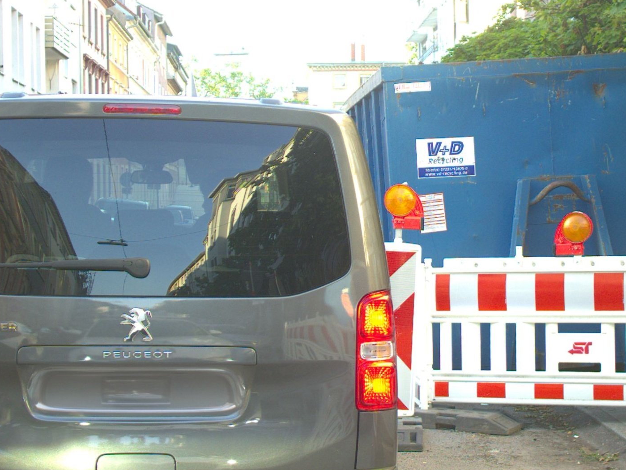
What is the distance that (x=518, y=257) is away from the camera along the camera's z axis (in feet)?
38.3

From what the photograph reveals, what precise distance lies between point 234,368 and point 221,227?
463 mm

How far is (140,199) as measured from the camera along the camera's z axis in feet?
16.6

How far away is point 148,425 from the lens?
5.01 meters

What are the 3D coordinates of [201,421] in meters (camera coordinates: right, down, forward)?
(-0.37, 0.62, 5.14)

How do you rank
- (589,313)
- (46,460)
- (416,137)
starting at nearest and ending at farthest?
(46,460) < (589,313) < (416,137)

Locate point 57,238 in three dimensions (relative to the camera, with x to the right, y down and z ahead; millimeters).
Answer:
(-835, 12, 5044)

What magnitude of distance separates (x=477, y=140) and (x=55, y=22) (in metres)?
39.1

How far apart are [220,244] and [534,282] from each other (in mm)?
5496

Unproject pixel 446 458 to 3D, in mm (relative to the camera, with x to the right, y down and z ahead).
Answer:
(819, 1352, 9372)

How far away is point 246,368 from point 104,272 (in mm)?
559

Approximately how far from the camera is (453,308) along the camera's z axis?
10240 mm

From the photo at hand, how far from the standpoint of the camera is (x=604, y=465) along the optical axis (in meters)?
9.25

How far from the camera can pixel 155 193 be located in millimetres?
5099

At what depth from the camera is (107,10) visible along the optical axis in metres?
64.8

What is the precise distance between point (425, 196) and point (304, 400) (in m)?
6.62

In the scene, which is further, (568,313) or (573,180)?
(573,180)

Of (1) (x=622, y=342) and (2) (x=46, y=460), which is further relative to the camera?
(1) (x=622, y=342)

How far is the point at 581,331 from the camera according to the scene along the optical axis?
11705 millimetres

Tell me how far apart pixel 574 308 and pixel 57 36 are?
41.1 m

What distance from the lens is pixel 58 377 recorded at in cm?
498

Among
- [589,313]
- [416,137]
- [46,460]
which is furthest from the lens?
[416,137]

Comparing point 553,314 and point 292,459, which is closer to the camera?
point 292,459
